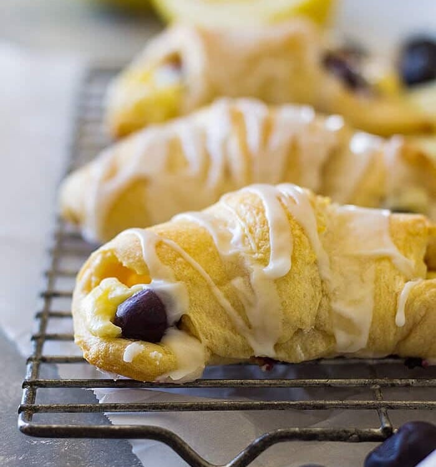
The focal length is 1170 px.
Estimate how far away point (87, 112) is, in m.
0.441
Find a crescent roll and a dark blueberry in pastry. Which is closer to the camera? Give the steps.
Crescent roll: at (256, 75), depth ≈ 41.5 cm
Dark blueberry in pastry: at (142, 317), depth ≈ 28.3 cm
Depths: 28.3 < 41.5
Closer to the camera: dark blueberry in pastry
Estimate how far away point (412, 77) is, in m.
0.470
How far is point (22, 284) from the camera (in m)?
0.348
